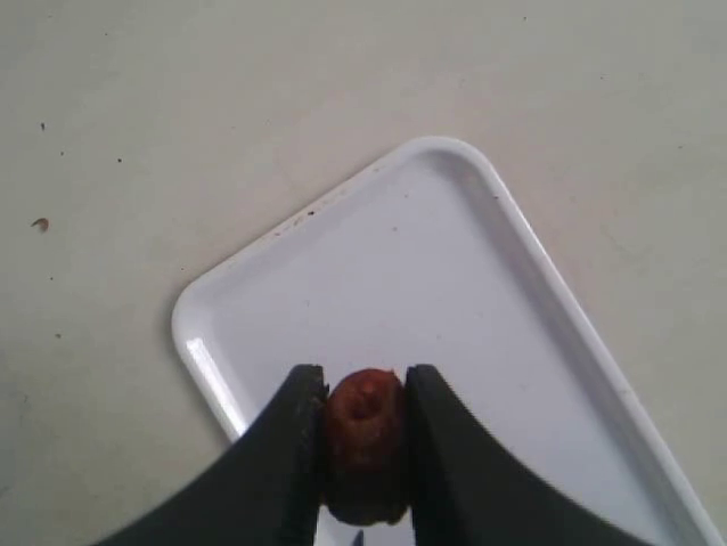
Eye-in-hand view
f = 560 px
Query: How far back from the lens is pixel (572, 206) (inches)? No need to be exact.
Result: approximately 10 inches
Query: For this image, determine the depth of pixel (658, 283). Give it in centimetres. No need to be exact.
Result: approximately 25 centimetres
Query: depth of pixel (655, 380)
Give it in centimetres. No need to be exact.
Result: approximately 25 centimetres
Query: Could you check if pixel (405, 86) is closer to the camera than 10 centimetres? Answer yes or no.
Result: no
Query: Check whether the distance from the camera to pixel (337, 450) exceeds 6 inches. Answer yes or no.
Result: no
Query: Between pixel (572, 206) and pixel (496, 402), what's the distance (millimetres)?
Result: approximately 100 millimetres
